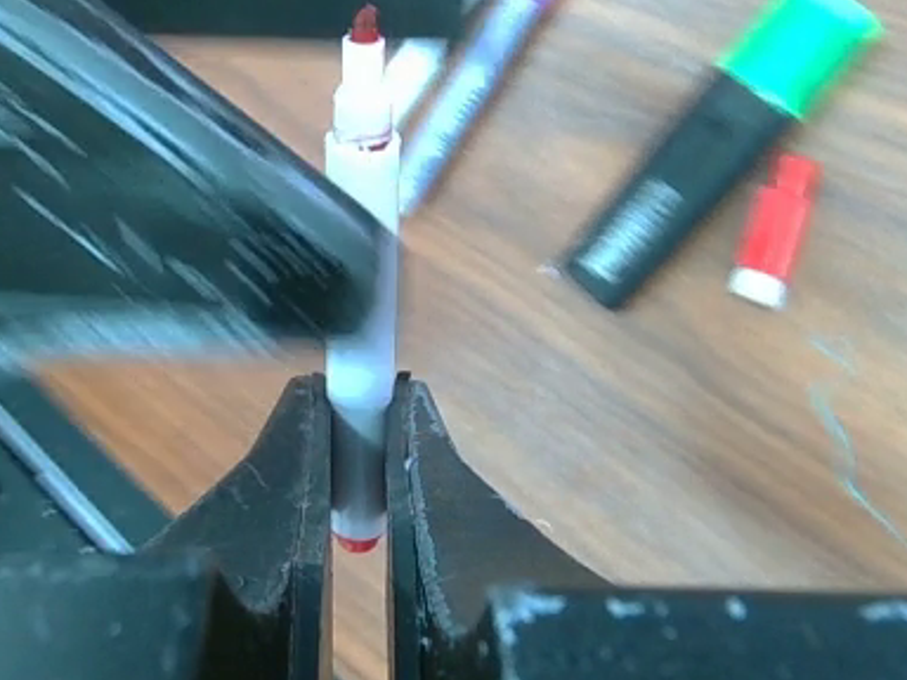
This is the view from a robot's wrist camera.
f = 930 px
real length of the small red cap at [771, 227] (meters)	0.042
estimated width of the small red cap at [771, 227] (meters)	0.015
